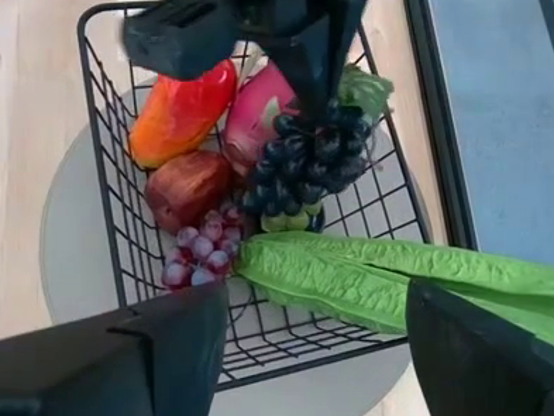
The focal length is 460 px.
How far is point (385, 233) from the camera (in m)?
0.464
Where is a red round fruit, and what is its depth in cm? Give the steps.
Pixel: (186, 186)
Edge pixels: (150, 209), (231, 168)
Apparent size = sqrt((231 - 150)^2 + (209 - 168)^2) = 91 px
Physical size: about 7.5 cm
Depth = focal length * physical size / apparent size = 460 * 7.5 / 91 = 37.9 cm
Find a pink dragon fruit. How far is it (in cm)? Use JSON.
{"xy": [262, 105], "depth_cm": 36.1}
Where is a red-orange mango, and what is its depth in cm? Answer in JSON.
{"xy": [182, 109], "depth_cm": 36.7}
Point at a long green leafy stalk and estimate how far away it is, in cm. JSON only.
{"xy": [450, 262], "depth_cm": 30.3}
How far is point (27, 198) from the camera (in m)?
0.406
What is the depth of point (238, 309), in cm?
41.4
